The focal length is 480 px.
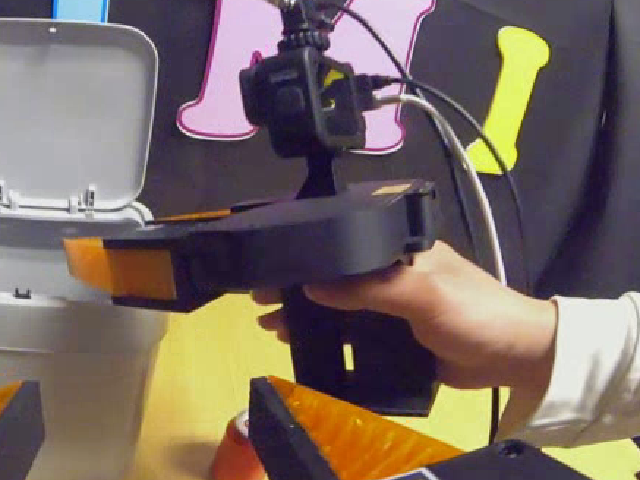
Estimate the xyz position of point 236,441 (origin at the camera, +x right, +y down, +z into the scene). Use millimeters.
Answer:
(-62, 221, 411)

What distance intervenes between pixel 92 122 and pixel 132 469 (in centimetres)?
42.6

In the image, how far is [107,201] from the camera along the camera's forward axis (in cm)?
42.4

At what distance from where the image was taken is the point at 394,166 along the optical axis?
76.7 centimetres

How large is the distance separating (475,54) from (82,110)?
62.6 centimetres

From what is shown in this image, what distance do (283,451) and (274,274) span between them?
0.218 ft

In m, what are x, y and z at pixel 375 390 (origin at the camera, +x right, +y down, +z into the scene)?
(0.032, 0.083, 0.222)

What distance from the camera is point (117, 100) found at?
1.241 ft

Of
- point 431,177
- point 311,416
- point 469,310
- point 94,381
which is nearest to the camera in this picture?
point 311,416

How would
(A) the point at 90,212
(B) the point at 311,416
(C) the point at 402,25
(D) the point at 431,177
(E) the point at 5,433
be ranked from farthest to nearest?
(D) the point at 431,177, (C) the point at 402,25, (A) the point at 90,212, (B) the point at 311,416, (E) the point at 5,433

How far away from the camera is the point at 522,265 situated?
41.72 inches

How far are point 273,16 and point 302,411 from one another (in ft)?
1.902

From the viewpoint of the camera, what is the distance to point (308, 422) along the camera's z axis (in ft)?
0.413

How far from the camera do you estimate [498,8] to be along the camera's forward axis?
2.205 ft

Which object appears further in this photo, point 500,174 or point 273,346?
point 500,174

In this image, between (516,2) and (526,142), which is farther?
(526,142)

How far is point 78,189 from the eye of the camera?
0.404 meters

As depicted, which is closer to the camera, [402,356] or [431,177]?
[402,356]

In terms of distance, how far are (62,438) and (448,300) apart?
32.9cm

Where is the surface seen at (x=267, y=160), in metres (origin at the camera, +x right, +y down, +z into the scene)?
(-0.076, -0.133, 0.680)

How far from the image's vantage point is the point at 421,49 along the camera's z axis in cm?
66.5

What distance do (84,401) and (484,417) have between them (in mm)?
594

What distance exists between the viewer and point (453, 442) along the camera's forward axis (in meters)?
0.601
